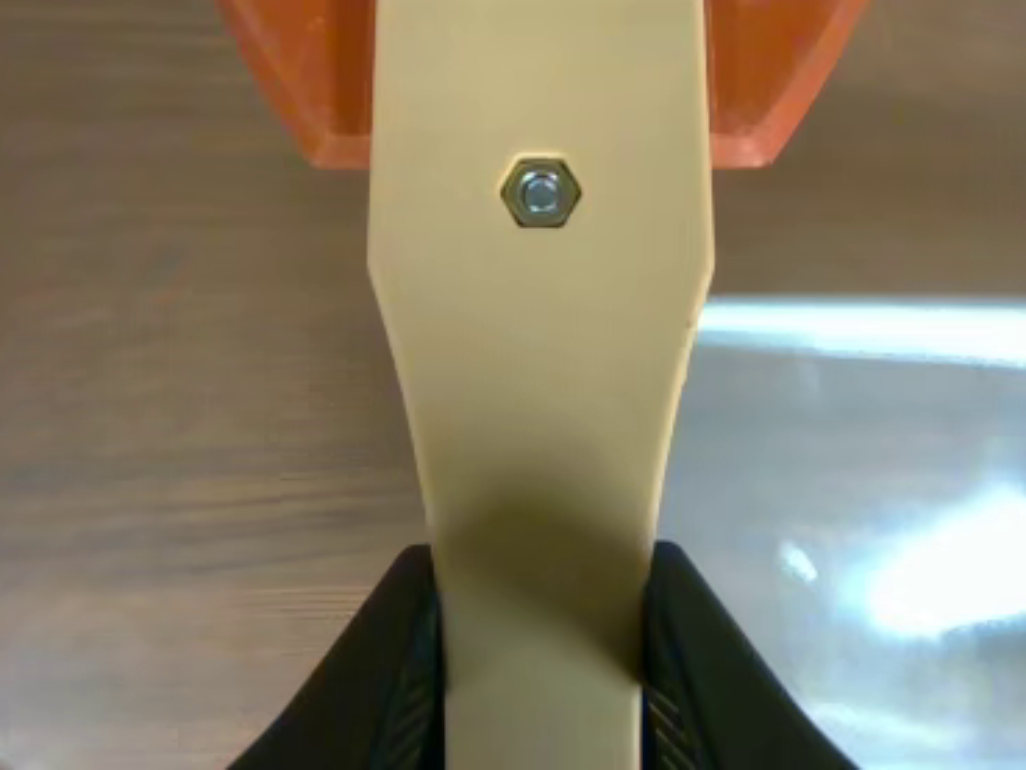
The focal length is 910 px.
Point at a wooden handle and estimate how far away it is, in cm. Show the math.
Position in the image: (538, 62)
Endpoints: (399, 371), (682, 371)
Apparent size = 682 - 399 = 283 px
Actual size ≈ 2.5 cm
Depth = focal length · actual size / apparent size = 910 · 2.5 / 283 = 8.0 cm
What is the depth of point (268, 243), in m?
0.31
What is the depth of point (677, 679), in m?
0.07
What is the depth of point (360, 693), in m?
0.06
